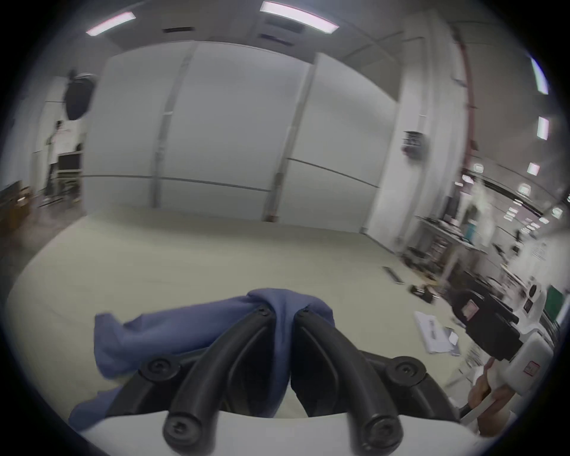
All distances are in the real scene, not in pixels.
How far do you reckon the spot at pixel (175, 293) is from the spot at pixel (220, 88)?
137.1 cm

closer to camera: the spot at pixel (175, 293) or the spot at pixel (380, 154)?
The spot at pixel (175, 293)

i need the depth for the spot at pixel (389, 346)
36.6 cm

